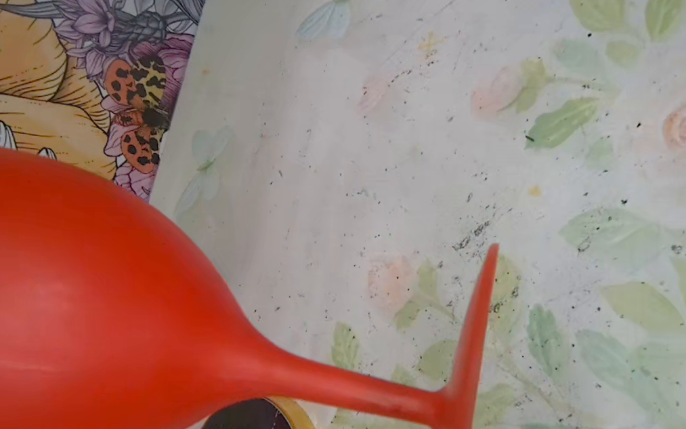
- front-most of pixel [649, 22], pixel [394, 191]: pixel [649, 22]
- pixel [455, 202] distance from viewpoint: 13.3 in
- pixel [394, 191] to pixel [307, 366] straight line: 11.5 in
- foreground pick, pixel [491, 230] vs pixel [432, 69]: pixel [491, 230]
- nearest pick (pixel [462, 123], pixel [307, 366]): pixel [307, 366]
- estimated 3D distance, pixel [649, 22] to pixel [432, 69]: 6.7 in
